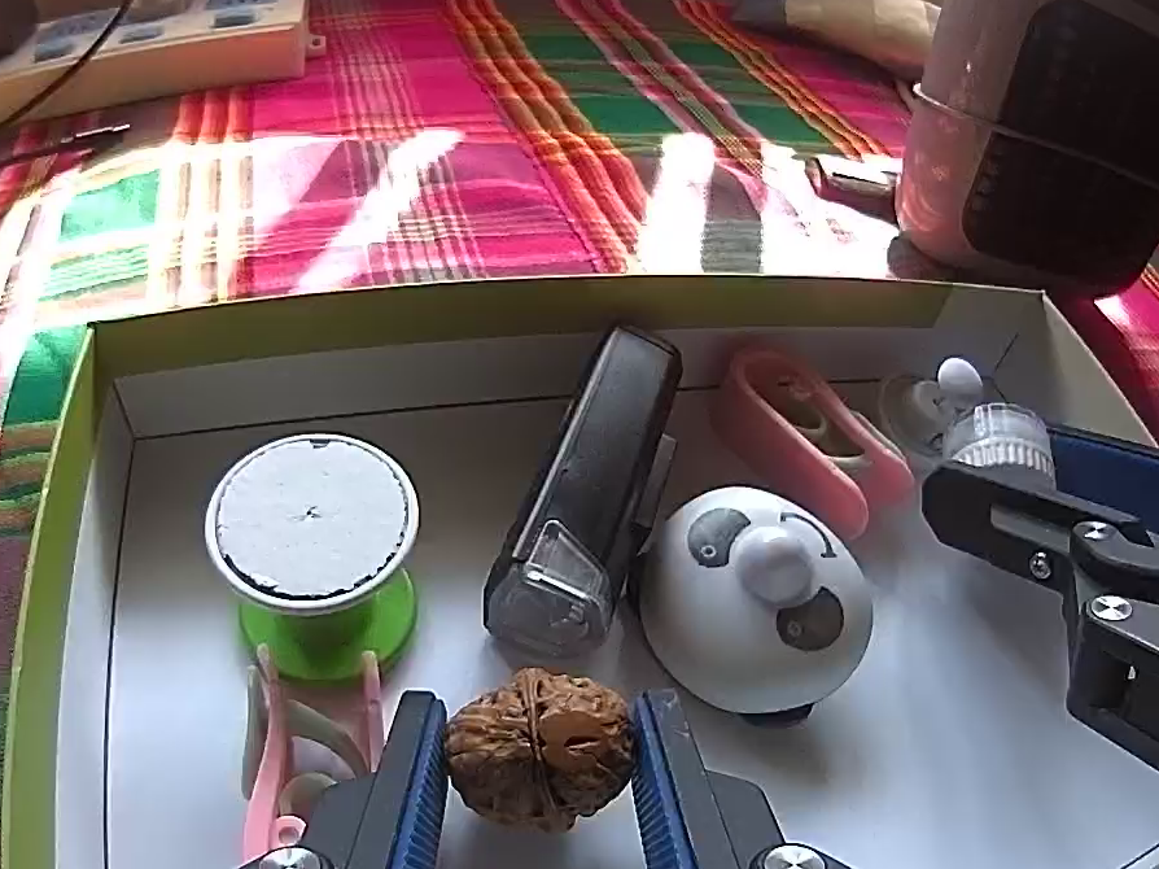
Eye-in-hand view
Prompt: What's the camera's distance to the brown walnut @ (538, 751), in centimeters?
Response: It's about 10.2 centimeters away.

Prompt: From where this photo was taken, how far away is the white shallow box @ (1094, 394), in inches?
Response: The white shallow box @ (1094, 394) sits about 6.7 inches away.

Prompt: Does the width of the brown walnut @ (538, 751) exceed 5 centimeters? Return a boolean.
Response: false

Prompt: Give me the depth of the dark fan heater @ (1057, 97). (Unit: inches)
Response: The dark fan heater @ (1057, 97) sits about 7.2 inches away.

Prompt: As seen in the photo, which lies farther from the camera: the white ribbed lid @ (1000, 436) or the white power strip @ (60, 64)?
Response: The white power strip is deeper.

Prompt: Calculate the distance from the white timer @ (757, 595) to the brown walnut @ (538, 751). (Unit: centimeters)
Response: I get 5.3 centimeters.

